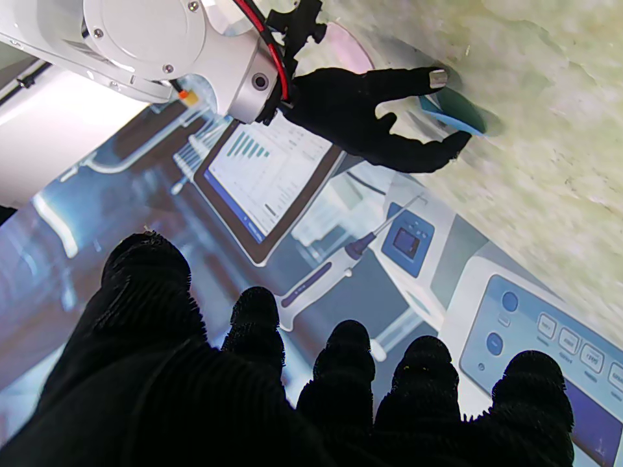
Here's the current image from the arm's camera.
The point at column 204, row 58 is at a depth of 26.3 centimetres.
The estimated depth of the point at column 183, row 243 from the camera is 89.6 centimetres.
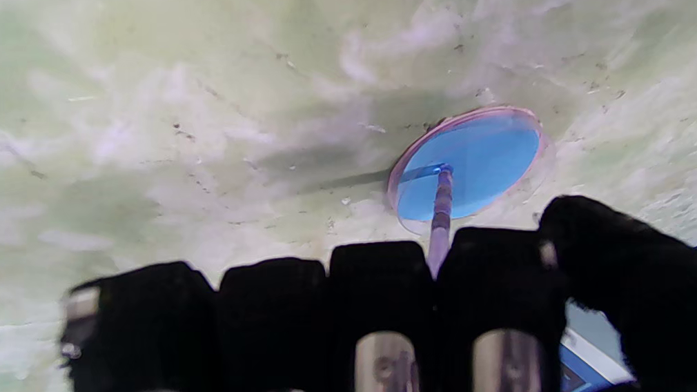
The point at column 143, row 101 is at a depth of 12.8 centimetres.
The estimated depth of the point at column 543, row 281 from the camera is 6.0 centimetres.
